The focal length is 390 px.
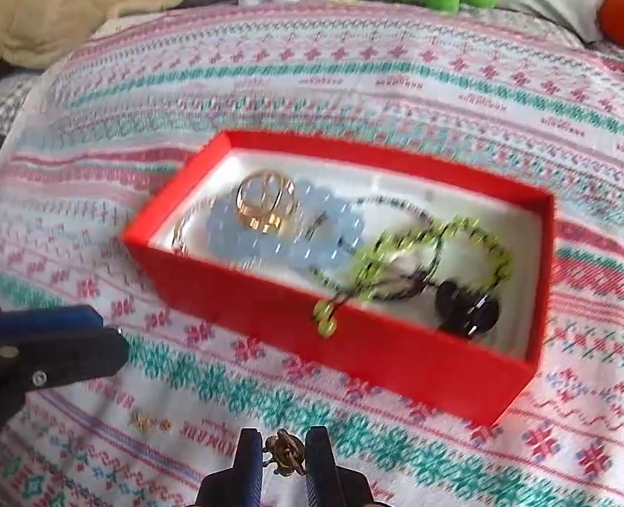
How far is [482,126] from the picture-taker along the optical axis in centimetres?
28.2

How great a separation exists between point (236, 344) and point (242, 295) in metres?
0.04

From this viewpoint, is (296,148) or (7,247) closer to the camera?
(296,148)

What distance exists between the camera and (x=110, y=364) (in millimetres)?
126

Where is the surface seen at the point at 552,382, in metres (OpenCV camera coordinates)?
(0.112, 0.052, 0.151)

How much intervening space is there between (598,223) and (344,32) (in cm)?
30.7

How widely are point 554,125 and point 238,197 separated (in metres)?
0.27

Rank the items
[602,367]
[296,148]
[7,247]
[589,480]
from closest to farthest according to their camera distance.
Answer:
[589,480] < [602,367] < [296,148] < [7,247]

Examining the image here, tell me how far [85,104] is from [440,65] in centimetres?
42.7

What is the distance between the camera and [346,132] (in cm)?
26.7

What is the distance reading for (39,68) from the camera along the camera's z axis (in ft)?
2.40

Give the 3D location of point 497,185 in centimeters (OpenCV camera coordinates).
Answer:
(8.5, -3.5, 16.8)

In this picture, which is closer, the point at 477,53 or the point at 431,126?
the point at 431,126

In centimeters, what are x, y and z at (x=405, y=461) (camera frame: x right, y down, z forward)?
(3.9, 8.0, 13.8)

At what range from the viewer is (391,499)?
0.418 ft

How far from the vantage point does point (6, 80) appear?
0.78 m

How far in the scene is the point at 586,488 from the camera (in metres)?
0.11

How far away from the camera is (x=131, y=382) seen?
0.18 meters

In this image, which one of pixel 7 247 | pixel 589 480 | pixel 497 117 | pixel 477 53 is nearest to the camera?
pixel 589 480

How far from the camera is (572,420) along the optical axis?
0.14 m

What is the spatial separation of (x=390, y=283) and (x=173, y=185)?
4.71 inches

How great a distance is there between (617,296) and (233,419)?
0.21 metres
